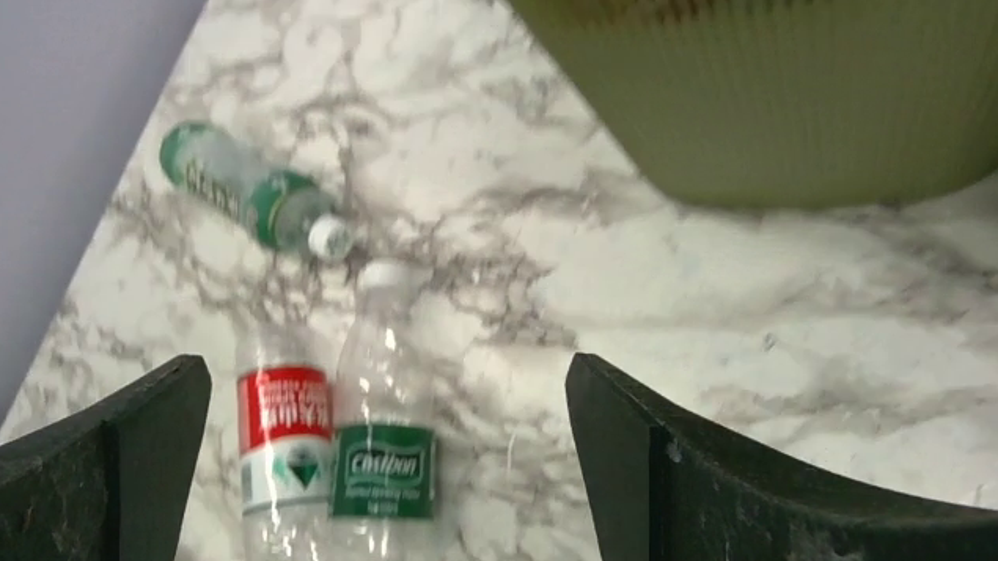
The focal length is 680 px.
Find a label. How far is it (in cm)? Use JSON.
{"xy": [384, 453], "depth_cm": 39.8}
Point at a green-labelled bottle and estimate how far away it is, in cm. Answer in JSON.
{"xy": [269, 197], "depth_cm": 50.6}
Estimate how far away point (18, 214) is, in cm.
70.4
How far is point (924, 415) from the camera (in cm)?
31.9
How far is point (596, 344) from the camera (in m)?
0.41
